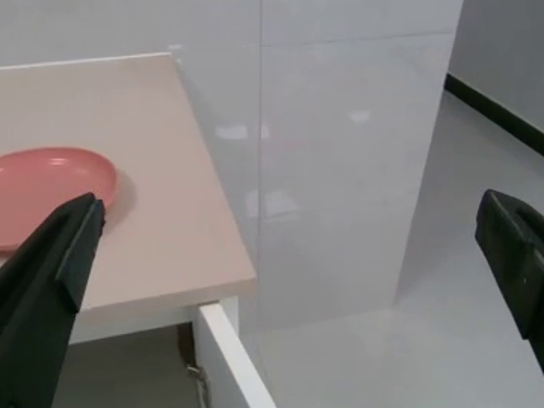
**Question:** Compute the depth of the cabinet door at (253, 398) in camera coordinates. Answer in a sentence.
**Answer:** The cabinet door at (253, 398) sits 33.9 cm from the camera.

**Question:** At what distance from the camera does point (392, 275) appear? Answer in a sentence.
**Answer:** The depth of point (392, 275) is 138.9 cm.

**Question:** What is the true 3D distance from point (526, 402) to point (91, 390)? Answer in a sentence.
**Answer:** Between point (526, 402) and point (91, 390), the distance is 95.4 cm.

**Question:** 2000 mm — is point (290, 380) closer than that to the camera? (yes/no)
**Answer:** yes

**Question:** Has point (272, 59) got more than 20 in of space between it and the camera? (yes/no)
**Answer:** yes

